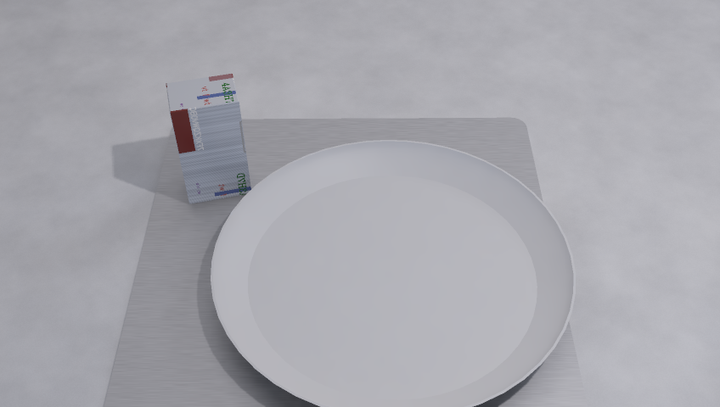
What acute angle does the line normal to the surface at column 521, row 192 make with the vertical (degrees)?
46
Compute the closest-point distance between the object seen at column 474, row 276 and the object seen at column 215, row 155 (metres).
0.014
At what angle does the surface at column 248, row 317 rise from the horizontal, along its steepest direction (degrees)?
31
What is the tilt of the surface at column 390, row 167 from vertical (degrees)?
58
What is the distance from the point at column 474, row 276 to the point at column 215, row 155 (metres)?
0.219
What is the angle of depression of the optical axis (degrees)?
45
